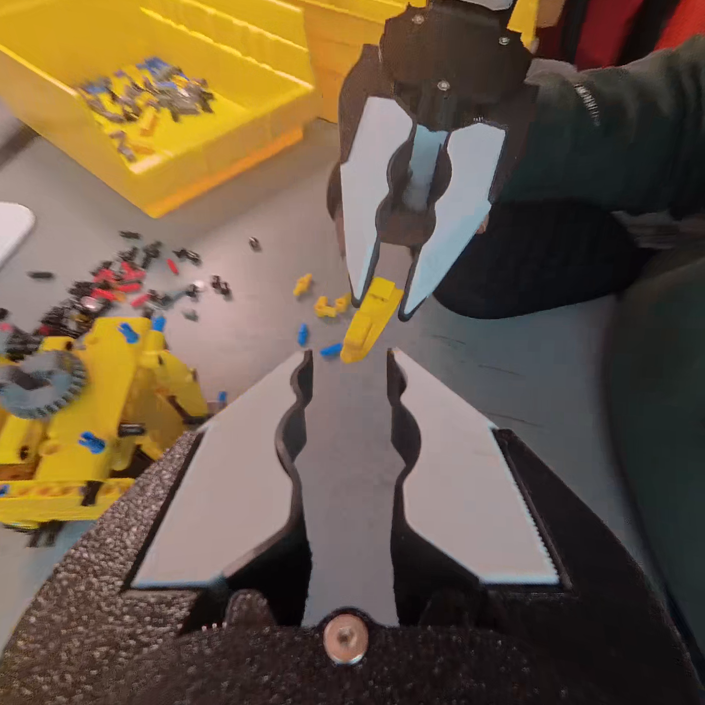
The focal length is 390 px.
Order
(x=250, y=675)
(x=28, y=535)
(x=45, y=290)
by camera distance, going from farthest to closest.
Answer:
1. (x=45, y=290)
2. (x=28, y=535)
3. (x=250, y=675)

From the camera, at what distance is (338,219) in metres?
0.30

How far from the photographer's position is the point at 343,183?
0.18 m

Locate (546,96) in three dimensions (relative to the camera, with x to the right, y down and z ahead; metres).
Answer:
(0.140, -0.181, 0.298)

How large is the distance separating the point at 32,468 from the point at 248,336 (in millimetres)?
150

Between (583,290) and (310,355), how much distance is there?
0.26m

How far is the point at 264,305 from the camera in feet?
1.01

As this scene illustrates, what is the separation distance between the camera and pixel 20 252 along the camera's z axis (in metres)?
0.34

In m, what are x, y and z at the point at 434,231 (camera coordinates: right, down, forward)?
(0.035, -0.051, 0.172)

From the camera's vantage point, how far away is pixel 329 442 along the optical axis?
9.49 inches

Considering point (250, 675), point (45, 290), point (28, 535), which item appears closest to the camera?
point (250, 675)

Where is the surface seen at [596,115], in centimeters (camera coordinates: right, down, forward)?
(18.1, -17.3, 30.5)

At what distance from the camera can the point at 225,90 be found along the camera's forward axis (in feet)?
1.60

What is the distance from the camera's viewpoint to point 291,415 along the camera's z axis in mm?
100

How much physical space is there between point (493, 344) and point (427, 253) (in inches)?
5.73

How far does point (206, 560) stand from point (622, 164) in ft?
1.30

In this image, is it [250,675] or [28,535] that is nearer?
[250,675]

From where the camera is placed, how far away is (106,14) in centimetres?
48.6

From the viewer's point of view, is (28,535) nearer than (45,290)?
Yes

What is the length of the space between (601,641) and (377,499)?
17.6 cm

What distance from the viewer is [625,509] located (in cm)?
21.8

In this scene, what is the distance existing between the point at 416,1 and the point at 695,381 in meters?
0.55
